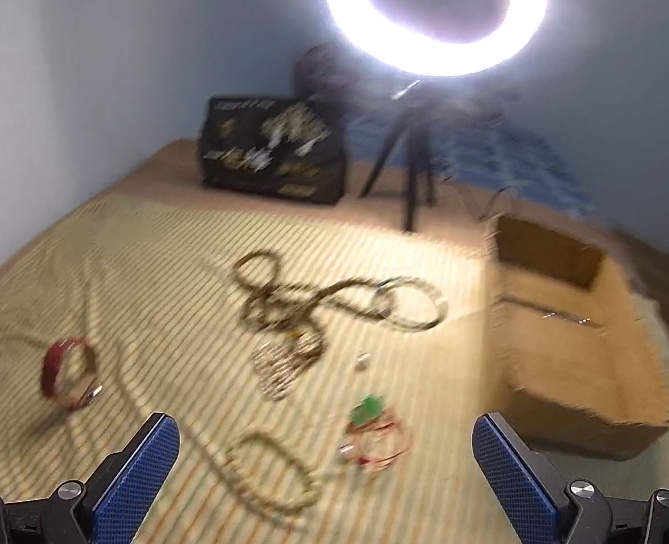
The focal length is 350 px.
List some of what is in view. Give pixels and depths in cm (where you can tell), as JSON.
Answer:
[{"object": "pale bead bracelet", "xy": [271, 476]}, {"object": "green charm", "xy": [368, 410], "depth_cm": 23.8}, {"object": "open cardboard box", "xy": [583, 368], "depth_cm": 26.6}, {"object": "tangled long bead necklace", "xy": [294, 306]}]

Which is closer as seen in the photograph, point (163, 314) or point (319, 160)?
point (163, 314)

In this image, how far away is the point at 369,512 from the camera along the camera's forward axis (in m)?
0.18

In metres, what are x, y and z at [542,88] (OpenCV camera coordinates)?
(0.951, -0.878, 1.242)

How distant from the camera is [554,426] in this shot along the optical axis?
0.19 metres

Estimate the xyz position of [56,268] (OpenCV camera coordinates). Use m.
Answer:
(-0.368, -0.018, 0.357)

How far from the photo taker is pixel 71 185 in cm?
48.7

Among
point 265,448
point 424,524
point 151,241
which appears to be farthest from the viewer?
point 151,241

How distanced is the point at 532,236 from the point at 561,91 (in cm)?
142.1

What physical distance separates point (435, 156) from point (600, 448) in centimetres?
74.0

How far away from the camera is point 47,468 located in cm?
16.8

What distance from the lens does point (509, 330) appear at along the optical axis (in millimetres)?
306

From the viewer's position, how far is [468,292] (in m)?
0.35

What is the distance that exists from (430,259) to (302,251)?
149mm

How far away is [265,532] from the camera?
16.3cm

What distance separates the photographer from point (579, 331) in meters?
0.31

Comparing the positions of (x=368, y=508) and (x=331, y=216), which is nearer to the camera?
(x=368, y=508)

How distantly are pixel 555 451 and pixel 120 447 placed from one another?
0.33 meters
